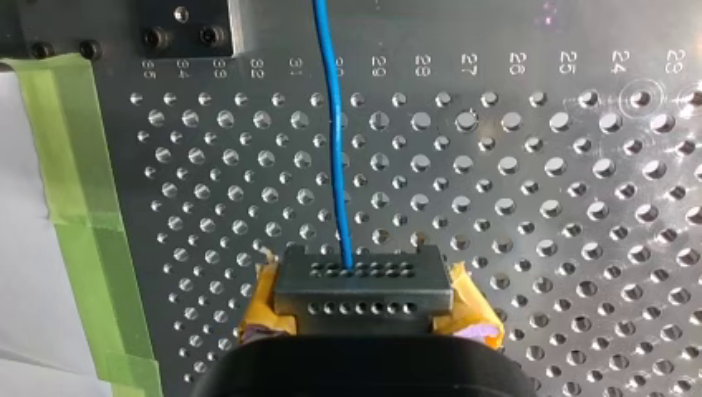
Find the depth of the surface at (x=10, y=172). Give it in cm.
About 30 cm.
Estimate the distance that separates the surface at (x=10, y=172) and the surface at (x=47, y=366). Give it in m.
About 0.15 m.
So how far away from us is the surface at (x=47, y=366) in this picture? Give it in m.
About 0.36 m.
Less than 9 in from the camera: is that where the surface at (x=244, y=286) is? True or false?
False.
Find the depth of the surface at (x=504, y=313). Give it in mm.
About 260 mm.
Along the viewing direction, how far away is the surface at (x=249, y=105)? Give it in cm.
About 25 cm.
